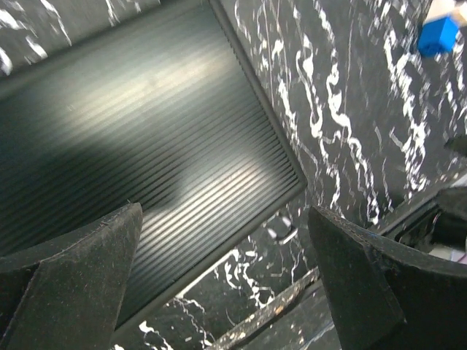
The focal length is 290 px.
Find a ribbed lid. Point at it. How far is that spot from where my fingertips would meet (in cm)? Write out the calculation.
Where the fingertips would meet: pixel (224, 212), depth ≈ 14.9 cm
Ribbed lid: pixel (146, 131), depth ≈ 21.6 cm
Forward = object depth − fingertip depth = 21.6 − 14.9 = 6.7 cm
Right of the fingertips ≈ -6.0 cm
Down from the fingertips ≈ -5.3 cm
Distance = √(forward² + right² + down²) = √(6.7² + (-6.0)² + (-5.3)²) = 10.4 cm
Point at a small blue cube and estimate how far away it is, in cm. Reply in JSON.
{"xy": [438, 35], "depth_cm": 40.0}
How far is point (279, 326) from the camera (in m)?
0.385
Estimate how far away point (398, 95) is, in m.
0.421
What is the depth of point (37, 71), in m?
0.182
